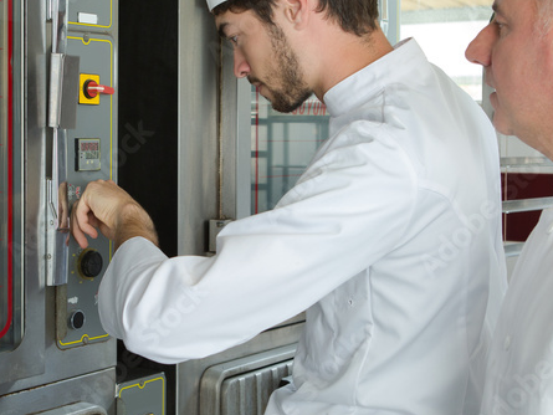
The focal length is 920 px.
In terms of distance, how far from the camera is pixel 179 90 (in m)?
2.26

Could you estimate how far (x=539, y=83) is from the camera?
1.26 meters

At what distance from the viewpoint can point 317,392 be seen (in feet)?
5.13

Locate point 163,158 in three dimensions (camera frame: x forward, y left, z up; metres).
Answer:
(2.30, 0.28, 0.12)

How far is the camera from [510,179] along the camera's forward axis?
13.1ft

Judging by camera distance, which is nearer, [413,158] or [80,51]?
[413,158]

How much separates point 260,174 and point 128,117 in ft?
1.40

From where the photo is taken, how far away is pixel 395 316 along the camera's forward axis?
1516mm

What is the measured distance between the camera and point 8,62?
69.5 inches

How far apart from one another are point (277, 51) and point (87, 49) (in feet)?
1.55

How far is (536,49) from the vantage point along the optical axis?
126cm

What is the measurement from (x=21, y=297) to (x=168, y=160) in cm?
62

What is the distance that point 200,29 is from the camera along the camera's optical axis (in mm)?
2328

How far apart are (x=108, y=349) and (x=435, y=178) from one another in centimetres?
88

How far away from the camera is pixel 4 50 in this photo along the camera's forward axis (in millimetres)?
1758

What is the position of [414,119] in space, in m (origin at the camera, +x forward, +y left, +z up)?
(1.51, -0.22, 0.14)

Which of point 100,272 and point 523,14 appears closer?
point 523,14

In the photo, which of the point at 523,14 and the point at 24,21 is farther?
the point at 24,21

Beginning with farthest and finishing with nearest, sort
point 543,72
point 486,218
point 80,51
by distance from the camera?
point 80,51, point 486,218, point 543,72

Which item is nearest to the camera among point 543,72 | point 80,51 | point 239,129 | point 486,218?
point 543,72

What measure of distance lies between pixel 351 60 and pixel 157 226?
0.87 meters

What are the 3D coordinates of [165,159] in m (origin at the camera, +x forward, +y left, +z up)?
(2.30, 0.28, 0.12)

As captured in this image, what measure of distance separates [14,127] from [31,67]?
0.12 m
